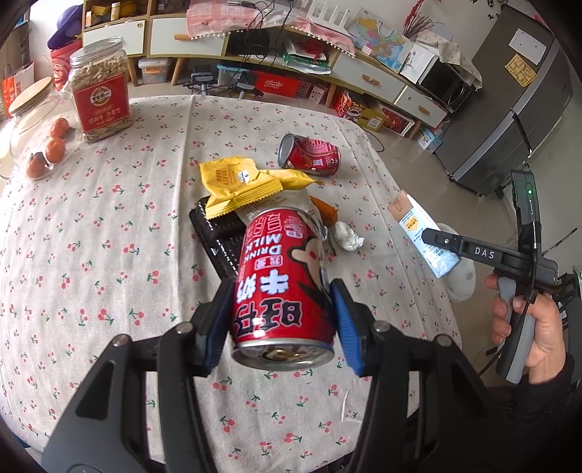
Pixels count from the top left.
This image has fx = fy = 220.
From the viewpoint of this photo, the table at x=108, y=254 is 18.0 centimeters away.
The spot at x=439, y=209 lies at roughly 105.4 centimeters from the camera.
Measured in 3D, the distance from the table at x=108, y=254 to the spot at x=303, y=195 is 22.1 centimeters.
